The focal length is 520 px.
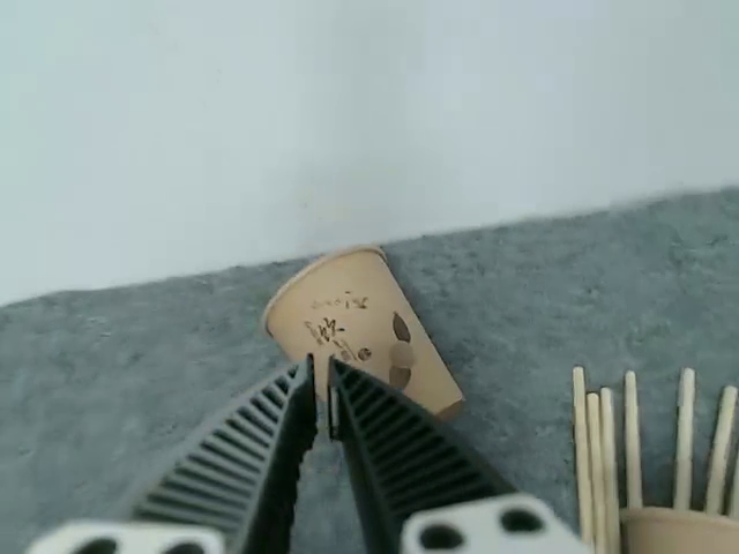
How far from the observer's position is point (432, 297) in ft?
0.872

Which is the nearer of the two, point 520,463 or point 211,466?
point 211,466

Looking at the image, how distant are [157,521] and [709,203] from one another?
337mm

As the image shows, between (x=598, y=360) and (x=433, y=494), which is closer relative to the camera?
(x=433, y=494)

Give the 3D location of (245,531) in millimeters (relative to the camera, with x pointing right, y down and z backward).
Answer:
(-16, 37, -76)

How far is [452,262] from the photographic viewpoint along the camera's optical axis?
10.87 inches

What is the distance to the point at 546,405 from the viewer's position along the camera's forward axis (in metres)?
0.243

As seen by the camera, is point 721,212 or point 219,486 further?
point 721,212

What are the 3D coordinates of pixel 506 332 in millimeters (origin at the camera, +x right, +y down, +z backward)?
(74, 31, -259)

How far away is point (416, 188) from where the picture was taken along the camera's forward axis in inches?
11.65

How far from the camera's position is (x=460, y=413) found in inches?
9.25

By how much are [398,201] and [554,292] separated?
0.096m

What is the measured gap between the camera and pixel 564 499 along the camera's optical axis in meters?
0.224

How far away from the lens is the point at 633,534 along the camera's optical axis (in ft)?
0.699

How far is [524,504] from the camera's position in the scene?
7.6cm

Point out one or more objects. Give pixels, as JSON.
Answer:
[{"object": "wall", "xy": [348, 115]}]

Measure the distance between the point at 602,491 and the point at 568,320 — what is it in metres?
0.080

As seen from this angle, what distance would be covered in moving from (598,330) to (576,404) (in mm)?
43
